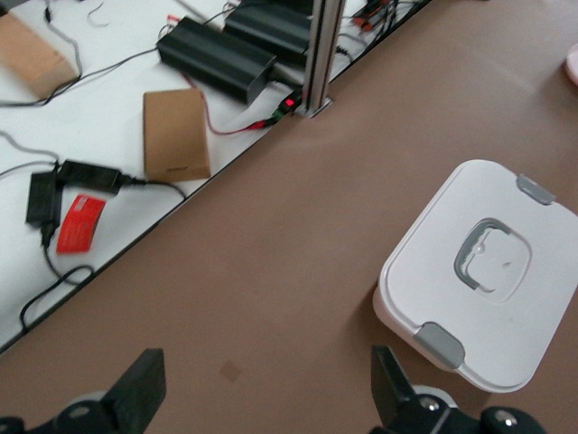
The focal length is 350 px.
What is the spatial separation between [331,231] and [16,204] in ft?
1.92

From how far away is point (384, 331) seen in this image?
2.002 ft

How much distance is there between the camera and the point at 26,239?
0.61m

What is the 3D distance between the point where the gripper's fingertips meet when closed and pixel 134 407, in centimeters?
6.2

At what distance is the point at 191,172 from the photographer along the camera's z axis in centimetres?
66.2

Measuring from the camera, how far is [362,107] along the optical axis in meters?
0.80

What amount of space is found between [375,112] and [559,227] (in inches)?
16.87

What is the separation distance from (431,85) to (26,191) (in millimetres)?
898

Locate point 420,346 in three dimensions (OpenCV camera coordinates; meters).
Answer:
(0.180, 0.176, 0.488)

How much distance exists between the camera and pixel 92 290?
0.60m

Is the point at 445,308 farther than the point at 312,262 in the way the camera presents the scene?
No

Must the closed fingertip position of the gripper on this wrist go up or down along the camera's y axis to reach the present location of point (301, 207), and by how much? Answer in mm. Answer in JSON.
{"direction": "up", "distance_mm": 89}

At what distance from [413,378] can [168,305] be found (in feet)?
1.42

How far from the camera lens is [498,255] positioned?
519 mm

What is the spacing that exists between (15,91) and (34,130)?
0.12 meters

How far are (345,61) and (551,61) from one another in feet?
1.82

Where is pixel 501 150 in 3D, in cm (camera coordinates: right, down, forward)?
(47.0, -15.8, 77.8)

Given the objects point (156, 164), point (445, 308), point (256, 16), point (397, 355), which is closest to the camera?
point (445, 308)

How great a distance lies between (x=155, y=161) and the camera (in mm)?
651

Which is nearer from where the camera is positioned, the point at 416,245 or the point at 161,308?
the point at 416,245

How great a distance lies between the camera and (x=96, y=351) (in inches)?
22.33

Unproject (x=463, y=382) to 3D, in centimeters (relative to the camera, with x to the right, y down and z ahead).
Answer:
(29.0, 27.1, 58.5)

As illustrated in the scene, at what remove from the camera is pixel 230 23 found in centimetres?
76.8

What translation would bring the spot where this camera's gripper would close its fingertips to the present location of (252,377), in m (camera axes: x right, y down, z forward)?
(-0.054, 0.192, 0.403)

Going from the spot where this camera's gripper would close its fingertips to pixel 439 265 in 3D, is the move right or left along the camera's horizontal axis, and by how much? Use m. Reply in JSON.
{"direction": "right", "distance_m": 0.222}

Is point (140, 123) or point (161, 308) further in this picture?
point (140, 123)

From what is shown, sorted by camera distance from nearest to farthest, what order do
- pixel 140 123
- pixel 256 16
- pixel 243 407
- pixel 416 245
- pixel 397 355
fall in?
pixel 416 245 < pixel 243 407 < pixel 397 355 < pixel 140 123 < pixel 256 16
